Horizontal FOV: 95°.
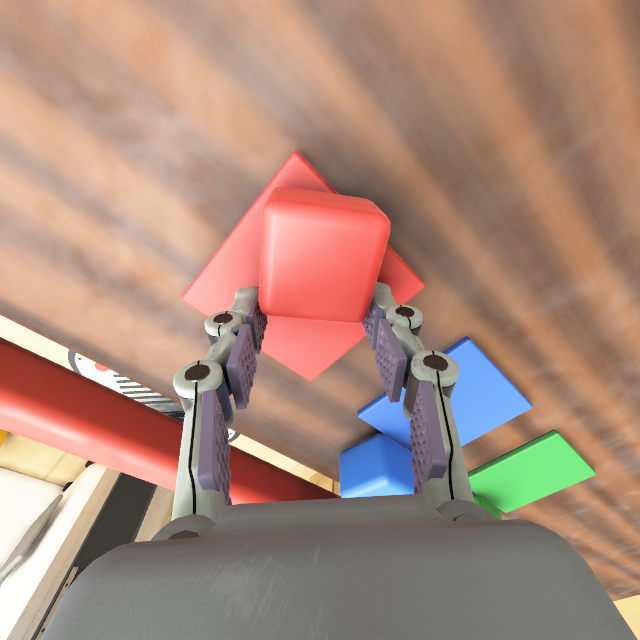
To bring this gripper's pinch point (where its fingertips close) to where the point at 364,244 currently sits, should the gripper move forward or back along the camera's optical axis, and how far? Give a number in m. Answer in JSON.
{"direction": "back", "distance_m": 0.028}

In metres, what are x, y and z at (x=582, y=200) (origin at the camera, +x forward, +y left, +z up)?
(0.153, -0.137, 0.062)

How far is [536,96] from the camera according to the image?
12.8 centimetres

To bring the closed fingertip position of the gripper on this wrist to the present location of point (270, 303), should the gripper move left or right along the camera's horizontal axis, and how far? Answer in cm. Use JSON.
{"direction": "left", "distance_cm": 1.8}

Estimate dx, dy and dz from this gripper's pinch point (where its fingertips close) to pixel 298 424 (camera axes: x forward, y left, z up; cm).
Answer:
(9.6, 1.5, -8.4)

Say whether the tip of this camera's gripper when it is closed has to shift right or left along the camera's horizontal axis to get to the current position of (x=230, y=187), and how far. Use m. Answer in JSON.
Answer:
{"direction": "left", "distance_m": 0.040}

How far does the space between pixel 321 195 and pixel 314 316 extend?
52 millimetres

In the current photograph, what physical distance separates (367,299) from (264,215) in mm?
54

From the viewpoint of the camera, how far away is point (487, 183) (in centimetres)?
14.6

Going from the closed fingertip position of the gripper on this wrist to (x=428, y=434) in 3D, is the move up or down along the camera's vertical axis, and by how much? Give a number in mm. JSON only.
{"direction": "down", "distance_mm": 29}

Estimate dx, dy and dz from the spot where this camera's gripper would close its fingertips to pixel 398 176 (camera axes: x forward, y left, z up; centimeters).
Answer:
(0.2, -4.1, 7.0)

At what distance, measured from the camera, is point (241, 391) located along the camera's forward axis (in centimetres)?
10.4

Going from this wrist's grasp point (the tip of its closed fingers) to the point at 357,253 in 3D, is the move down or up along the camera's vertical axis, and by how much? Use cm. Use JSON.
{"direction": "up", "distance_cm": 2.6}

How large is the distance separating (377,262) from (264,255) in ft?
0.147

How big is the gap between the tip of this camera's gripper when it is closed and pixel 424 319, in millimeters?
84

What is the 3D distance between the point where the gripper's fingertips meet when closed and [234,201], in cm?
7.1

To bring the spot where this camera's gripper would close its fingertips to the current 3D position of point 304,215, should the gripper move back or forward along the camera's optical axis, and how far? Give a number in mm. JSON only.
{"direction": "back", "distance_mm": 34}

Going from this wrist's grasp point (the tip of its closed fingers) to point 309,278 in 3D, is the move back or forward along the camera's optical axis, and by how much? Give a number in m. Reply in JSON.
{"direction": "back", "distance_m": 0.022}

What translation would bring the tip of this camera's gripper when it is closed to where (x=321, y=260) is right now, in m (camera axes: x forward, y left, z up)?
(-0.025, -0.003, 0.024)

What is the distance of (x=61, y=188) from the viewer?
0.450ft
